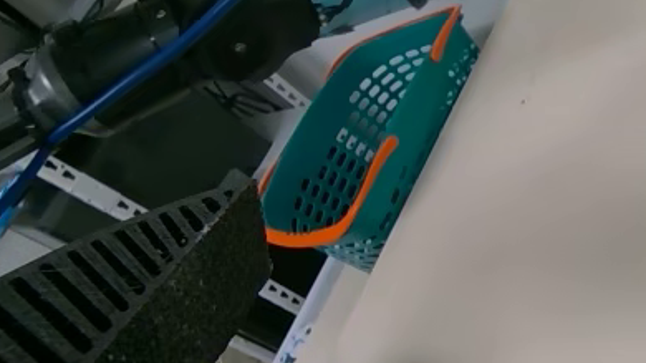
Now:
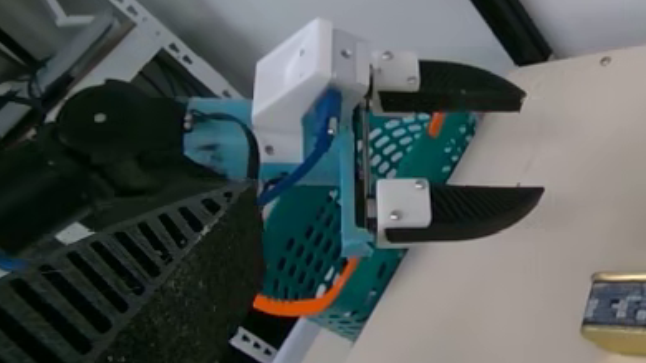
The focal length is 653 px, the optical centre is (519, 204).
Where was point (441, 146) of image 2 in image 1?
[445, 70]
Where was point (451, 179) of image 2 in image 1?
[455, 107]
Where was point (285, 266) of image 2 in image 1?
[302, 205]
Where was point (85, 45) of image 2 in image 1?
[87, 6]
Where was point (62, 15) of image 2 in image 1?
out of view
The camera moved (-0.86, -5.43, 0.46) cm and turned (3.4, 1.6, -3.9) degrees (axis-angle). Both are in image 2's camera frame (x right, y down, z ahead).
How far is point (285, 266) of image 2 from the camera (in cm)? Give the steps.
In image 1: (302, 205)
Lens distortion: small
Corrected for the turn = (302, 205) rotated by (-3.4, -1.6, 3.9) degrees = (280, 228)
Parallax in y = 228 - 266 = -38 px
Pixels from centre = 228 - 204 = 24 px
Depth = (focal length * move down - pixels from centre * move ahead) / parallax = (653 * (-5.43) - 24 * 0.46) / (-38) = (-3545.79 - 11.04) / (-38) = -3556.83 / (-38) = 93.6 cm
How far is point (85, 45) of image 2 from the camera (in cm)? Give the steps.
In image 1: (87, 6)
Lens distortion: too large to triangulate
Depth ~ 111.4 cm
